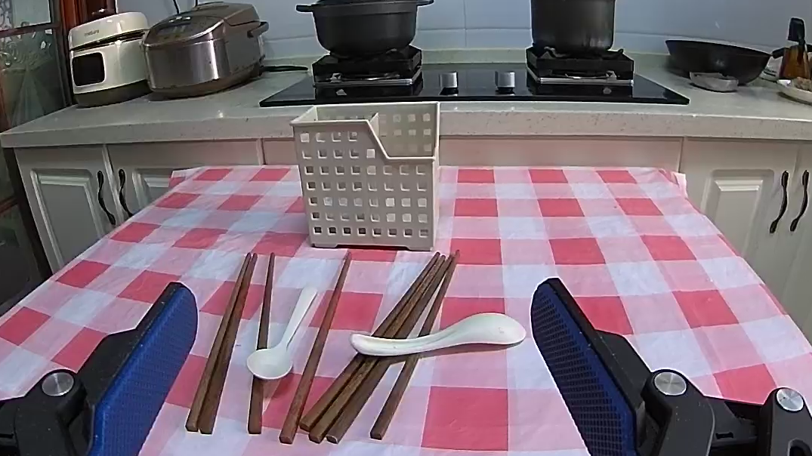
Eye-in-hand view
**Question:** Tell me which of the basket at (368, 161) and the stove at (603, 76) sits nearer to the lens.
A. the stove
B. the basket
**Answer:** B. the basket

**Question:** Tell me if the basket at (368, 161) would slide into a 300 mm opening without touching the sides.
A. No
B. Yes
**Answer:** B. Yes

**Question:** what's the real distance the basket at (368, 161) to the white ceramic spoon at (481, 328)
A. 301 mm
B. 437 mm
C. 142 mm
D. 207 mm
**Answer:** D. 207 mm

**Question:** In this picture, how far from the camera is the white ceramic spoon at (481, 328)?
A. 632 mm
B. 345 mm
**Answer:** B. 345 mm

